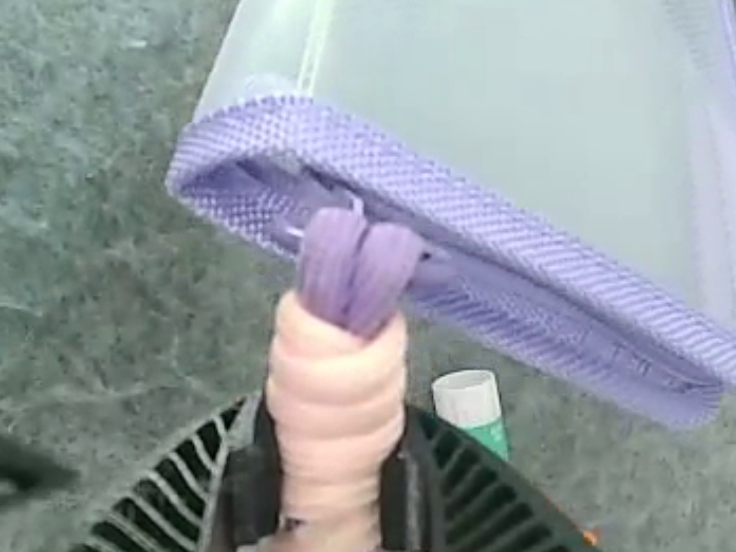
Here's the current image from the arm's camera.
Between the surface at (318, 157) and the surface at (68, 153), the more distant from the lens is the surface at (68, 153).
The surface at (343, 538) sits 12.2 cm from the camera.
The segment joining the surface at (369, 424) and the surface at (318, 157) has a length of 3.7 cm.
The distance separating the surface at (343, 538) and the surface at (68, 153) is roughly 17.4 cm.
The range offset of the surface at (690, 519) beyond the surface at (311, 542) is 21.0 cm.
